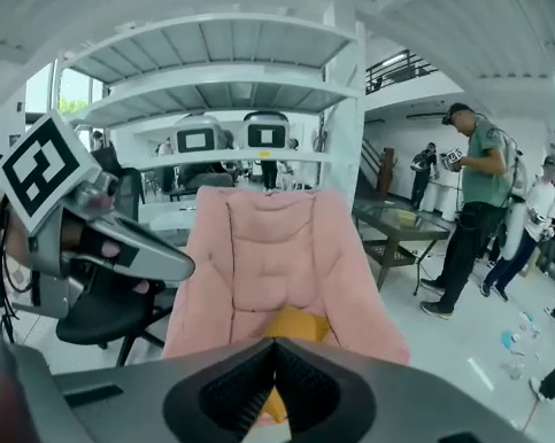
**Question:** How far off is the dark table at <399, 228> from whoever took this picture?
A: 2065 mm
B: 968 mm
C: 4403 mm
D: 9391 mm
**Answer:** B

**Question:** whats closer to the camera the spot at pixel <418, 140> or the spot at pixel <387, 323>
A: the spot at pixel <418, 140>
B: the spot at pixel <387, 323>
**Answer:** B

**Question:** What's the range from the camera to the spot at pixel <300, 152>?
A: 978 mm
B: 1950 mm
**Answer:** A

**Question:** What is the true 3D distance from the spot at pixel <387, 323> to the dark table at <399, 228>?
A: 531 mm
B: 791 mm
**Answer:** B

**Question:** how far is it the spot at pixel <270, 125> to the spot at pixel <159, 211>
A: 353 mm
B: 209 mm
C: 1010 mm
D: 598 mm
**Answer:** C

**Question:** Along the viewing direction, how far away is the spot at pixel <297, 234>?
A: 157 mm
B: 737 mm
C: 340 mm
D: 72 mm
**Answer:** B

